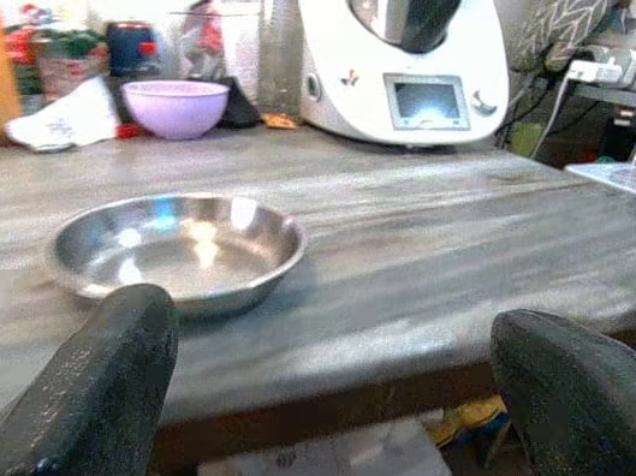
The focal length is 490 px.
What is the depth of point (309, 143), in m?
0.66
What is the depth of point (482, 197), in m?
0.51
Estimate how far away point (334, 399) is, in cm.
26.8
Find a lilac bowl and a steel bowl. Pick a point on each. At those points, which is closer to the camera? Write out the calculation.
Lilac bowl: pixel (194, 108), depth ≈ 62.2 cm
Steel bowl: pixel (218, 251), depth ≈ 34.1 cm
Depths: 34.1 < 62.2
Closer: steel bowl
